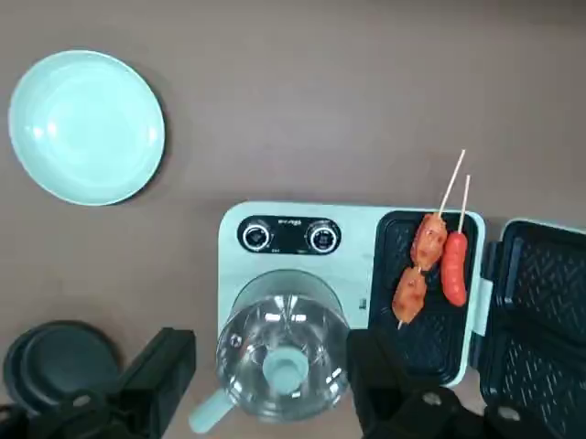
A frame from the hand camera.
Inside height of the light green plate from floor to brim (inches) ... 0.6
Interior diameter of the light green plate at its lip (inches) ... 7.4
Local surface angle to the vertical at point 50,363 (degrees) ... 88
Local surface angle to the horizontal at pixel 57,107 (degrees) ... 3
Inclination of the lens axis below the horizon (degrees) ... 81
